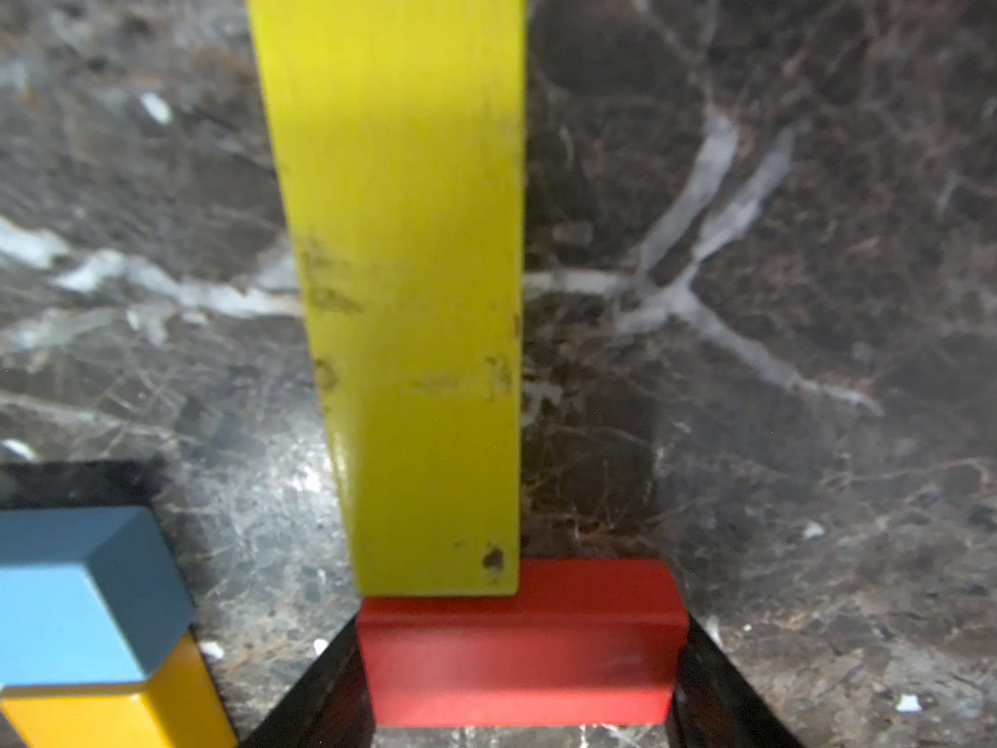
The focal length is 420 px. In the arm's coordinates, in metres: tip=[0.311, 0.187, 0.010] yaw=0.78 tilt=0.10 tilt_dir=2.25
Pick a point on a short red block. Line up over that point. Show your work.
Short red block: pixel (521, 648)
Where the gripper would land: (519, 621)
Offset right in the image ≈ 0.000 m
Offset up in the image ≈ 0.011 m, after correcting for the viewing angle (in raw pixels, the point is below the landing spot)
Image right, in the arm's axes = (cos(yaw), sin(yaw)) = (cos(0.78), sin(0.78)) = (0.711, 0.703)
Image up, in the arm's axes = (-sin(yaw), cos(yaw)) = (-0.703, 0.711)
Move = offset right × image right + offset up × image up = 0.000 × (0.711, 0.703) + 0.011 × (-0.703, 0.711) = (-0.008, 0.008) m
Goal = tip + move = (0.311, 0.187) + (-0.008, 0.008) = (0.303, 0.195) m
Distance to move = √((-0.008)² + 0.008²) = 0.011 m
Lined up already (within 0.02 m)? 0.011 < 0.02, so yes
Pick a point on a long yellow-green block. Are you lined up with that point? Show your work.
Long yellow-green block: pixel (409, 291)
Where the gripper would land: (519, 621)
Offset right in the image ≈ -0.015 m
Offset up in the image ≈ 0.071 m
Image right, in the arm's axes = (cos(yaw), sin(yaw)) = (cos(0.78), sin(0.78)) = (0.711, 0.703)
Image up, in the arm's axes = (-sin(yaw), cos(yaw)) = (-0.703, 0.711)
Move = offset right × image right + offset up × image up = -0.015 × (0.711, 0.703) + 0.071 × (-0.703, 0.711) = (-0.061, 0.040) m
Goal = tip + move = (0.311, 0.187) + (-0.061, 0.040) = (0.250, 0.227) m
Distance to move = √((-0.061)² + 0.040²) = 0.073 m
Lined up (within 0.02 m)? 0.073 ≥ 0.02, so no
